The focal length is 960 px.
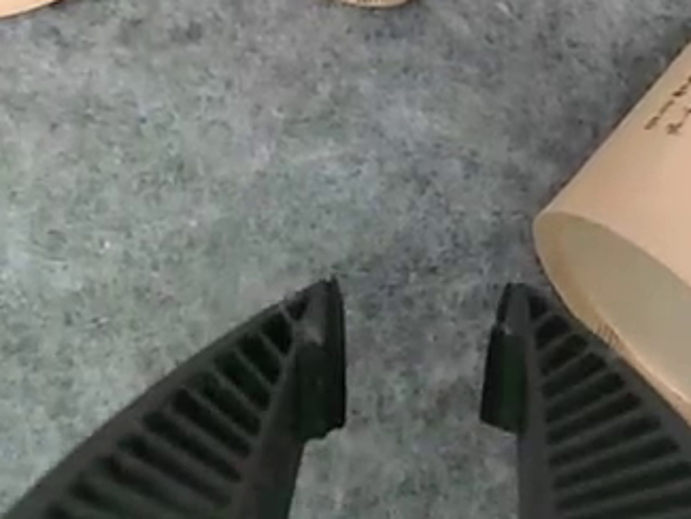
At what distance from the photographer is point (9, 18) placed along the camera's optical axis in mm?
171

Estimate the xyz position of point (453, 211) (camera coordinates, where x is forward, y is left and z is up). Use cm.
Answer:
(17.4, -2.0, 0.9)

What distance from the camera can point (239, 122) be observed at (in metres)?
0.173

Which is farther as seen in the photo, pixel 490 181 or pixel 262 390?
pixel 490 181

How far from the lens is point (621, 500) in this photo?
0.093 metres

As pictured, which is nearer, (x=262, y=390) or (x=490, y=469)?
(x=262, y=390)

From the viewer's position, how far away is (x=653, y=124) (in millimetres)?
142

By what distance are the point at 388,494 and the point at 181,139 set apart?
0.070 meters

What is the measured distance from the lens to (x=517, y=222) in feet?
0.576

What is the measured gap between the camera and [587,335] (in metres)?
0.122

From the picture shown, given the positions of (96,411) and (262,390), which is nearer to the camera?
(262,390)

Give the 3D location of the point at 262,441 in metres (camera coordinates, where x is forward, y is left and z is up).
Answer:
(0.104, 0.009, -0.019)

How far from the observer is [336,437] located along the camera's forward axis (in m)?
0.162

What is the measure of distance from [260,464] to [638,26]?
129mm

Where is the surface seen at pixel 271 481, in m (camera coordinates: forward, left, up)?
(0.105, 0.008, -0.023)

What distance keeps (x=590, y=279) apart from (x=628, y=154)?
0.026 metres

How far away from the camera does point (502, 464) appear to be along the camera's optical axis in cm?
16.5

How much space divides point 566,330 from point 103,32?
3.94 inches

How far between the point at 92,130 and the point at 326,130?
4.1cm

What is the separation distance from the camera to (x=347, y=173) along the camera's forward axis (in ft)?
0.568

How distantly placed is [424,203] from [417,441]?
1.62 inches
